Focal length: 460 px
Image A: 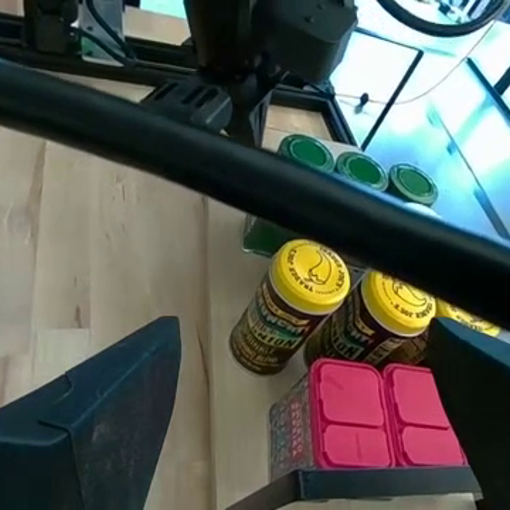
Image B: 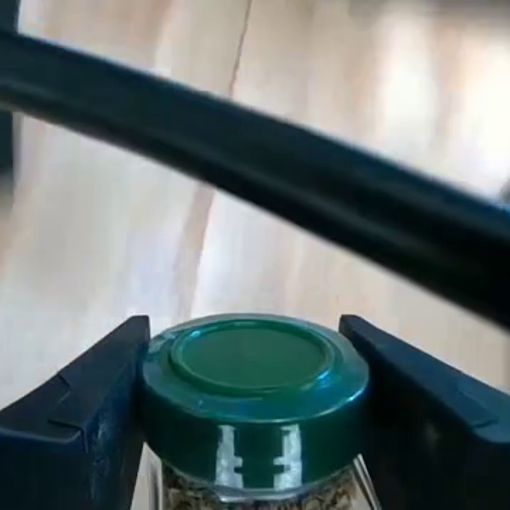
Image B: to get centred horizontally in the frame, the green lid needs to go right.
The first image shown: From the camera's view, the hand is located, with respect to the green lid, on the left.
